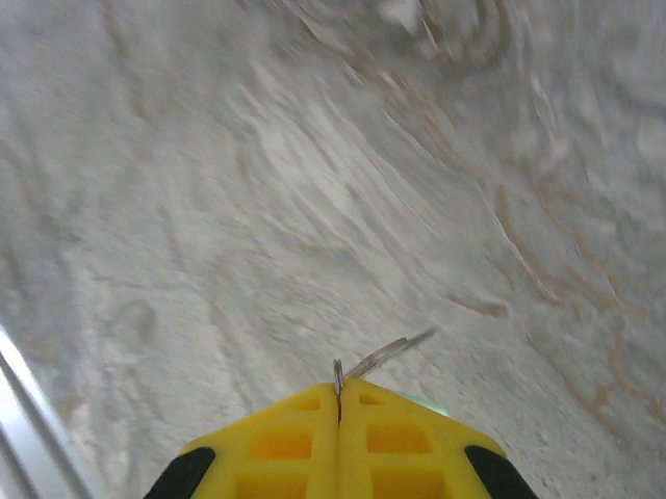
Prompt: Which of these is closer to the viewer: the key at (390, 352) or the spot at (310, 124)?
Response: The key at (390, 352).

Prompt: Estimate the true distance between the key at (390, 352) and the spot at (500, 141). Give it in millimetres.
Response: 102 mm.

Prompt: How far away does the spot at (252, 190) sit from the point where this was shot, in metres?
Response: 0.213 m.

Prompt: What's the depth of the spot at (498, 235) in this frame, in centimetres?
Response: 16.7 cm.

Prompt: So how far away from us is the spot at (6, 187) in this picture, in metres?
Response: 0.288 m.

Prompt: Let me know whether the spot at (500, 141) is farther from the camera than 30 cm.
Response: No.

